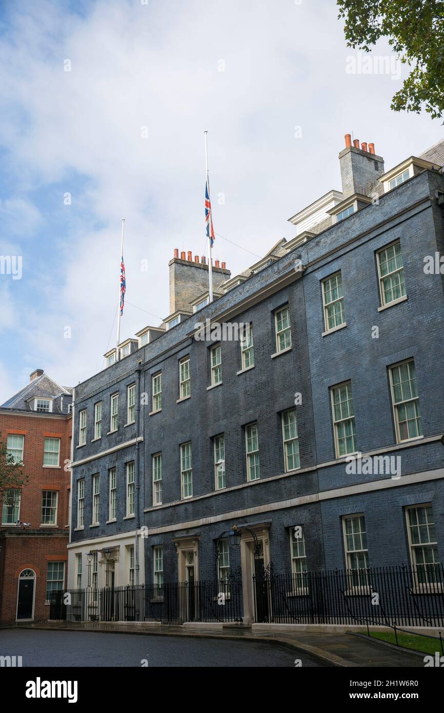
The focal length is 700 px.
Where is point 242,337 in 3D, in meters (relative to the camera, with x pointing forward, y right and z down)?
(26.73, 0.79, -0.73)

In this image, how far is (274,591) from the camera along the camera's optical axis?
2238cm

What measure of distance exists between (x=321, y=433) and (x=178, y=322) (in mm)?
12867

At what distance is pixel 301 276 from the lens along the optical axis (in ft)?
78.3

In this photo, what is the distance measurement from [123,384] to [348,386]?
1702cm

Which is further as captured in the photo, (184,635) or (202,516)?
(202,516)

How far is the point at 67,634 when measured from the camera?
25.6 m

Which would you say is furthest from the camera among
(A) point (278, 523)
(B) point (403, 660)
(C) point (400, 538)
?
(A) point (278, 523)

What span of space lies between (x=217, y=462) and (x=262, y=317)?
6.01 meters

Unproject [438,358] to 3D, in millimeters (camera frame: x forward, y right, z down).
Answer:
(18344, 5653, 60)

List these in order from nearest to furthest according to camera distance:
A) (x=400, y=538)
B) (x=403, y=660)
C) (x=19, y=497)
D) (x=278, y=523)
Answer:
(x=403, y=660)
(x=400, y=538)
(x=278, y=523)
(x=19, y=497)

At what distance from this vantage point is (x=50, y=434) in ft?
144

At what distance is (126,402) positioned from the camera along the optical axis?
117 ft

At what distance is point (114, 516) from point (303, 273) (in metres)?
17.5

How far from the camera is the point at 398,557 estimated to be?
1845 centimetres

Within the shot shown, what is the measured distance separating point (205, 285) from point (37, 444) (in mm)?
14925

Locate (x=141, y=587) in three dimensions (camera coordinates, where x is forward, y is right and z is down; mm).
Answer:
(30547, -3487, 10014)

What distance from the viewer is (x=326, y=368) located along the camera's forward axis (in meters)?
22.1

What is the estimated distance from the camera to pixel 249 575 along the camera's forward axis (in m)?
24.2

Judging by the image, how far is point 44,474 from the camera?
4303 cm

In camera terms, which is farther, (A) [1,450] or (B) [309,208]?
(A) [1,450]

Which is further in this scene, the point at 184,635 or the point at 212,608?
the point at 212,608

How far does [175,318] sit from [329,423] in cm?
1542
